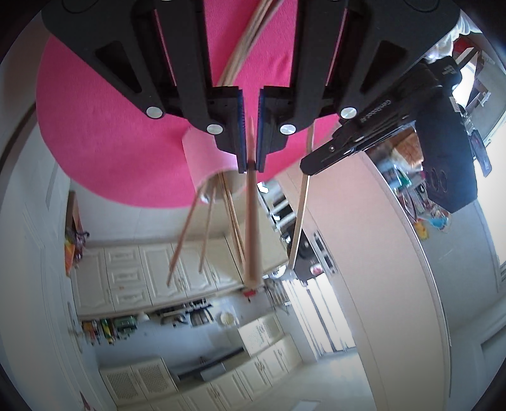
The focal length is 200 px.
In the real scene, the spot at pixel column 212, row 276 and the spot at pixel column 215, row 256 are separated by 1.0 feet, point to point.
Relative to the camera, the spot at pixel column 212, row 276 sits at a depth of 7.8 feet.
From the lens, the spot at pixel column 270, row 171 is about 1.6 feet away.
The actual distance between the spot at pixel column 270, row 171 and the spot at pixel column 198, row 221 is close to 6.1 feet.
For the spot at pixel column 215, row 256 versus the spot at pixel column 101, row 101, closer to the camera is the spot at pixel column 101, row 101.
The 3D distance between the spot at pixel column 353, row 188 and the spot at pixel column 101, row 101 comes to 2.0 feet.
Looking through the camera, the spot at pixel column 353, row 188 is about 1.7 feet away.
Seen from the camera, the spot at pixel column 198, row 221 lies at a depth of 7.3 feet.
